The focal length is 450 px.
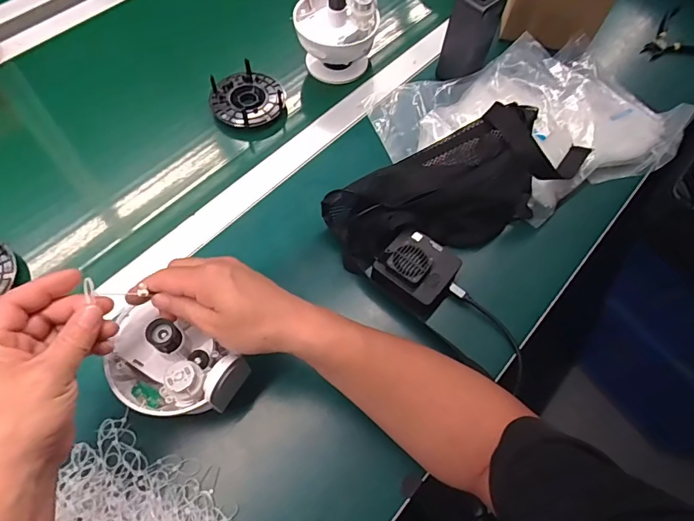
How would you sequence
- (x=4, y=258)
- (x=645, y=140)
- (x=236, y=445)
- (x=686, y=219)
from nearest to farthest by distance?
(x=236, y=445), (x=4, y=258), (x=645, y=140), (x=686, y=219)

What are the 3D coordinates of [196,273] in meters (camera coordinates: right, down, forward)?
(-0.118, 0.010, 0.356)

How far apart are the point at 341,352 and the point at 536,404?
1.065 meters

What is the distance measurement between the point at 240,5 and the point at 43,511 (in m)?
0.855

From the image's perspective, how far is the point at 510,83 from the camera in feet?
1.973

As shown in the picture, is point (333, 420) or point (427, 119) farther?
point (427, 119)

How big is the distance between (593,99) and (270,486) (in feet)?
1.916

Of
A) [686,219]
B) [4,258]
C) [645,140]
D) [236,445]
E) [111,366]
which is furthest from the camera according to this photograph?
[686,219]

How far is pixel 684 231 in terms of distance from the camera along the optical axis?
0.641 meters

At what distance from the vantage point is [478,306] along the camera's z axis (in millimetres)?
499

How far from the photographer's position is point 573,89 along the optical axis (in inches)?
23.08

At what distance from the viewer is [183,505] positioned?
0.402 metres

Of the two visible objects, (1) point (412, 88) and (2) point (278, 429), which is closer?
(2) point (278, 429)

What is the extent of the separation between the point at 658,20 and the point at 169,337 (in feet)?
2.569

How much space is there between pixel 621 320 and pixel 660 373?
0.141m

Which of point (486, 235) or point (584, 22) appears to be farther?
point (584, 22)

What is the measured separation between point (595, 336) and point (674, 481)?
1.693 feet

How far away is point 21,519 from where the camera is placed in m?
0.281

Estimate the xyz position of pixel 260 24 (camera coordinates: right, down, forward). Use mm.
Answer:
(-169, -461, 887)

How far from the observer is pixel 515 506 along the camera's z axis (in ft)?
1.063

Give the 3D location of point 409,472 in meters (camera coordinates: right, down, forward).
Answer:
(0.059, 0.201, 0.430)

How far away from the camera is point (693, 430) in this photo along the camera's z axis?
0.995 meters

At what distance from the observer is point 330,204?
502 mm
